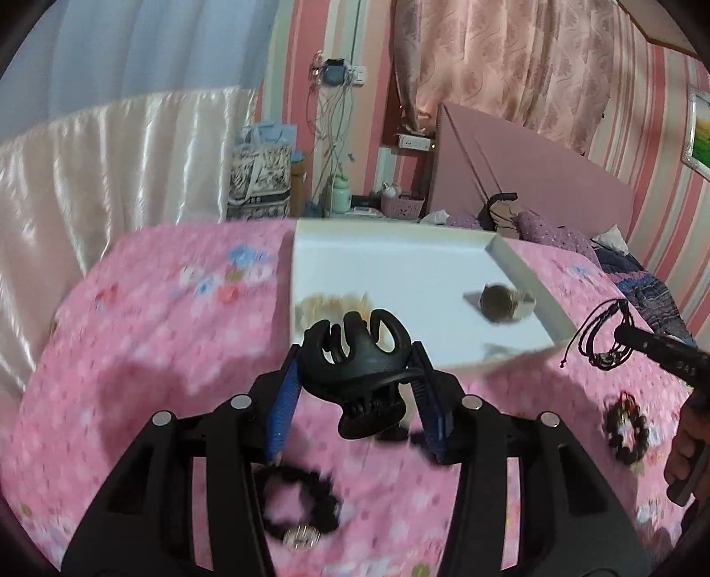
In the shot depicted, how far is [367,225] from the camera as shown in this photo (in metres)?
0.39

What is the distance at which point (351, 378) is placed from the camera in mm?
100

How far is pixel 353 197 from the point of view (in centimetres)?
124.5

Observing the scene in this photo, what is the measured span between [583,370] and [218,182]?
2.610 ft

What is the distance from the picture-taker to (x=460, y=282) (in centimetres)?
35.4

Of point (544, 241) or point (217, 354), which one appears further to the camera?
point (544, 241)

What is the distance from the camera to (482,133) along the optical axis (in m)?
1.03

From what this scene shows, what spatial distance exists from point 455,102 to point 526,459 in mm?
1358

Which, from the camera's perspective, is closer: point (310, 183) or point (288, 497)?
point (288, 497)

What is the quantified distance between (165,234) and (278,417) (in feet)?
1.38

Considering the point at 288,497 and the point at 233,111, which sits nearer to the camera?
the point at 288,497

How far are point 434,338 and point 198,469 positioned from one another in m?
0.25

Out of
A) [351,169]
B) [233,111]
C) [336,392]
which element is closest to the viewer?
[336,392]

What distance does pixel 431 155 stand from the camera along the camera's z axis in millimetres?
1129

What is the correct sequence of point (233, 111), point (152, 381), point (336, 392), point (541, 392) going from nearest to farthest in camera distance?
1. point (336, 392)
2. point (152, 381)
3. point (541, 392)
4. point (233, 111)

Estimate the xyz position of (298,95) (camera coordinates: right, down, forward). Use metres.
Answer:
(-0.238, -0.815, 0.940)

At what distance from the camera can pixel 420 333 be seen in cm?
27.5

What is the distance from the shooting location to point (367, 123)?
1053mm

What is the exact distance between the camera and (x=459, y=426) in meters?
0.07

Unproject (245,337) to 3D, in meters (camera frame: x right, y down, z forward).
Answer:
(-0.101, 0.046, 0.239)

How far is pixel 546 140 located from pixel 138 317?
1757 mm

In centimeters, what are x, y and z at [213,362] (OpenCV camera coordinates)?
(-12.4, 6.5, 21.1)

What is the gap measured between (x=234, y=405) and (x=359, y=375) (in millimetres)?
47
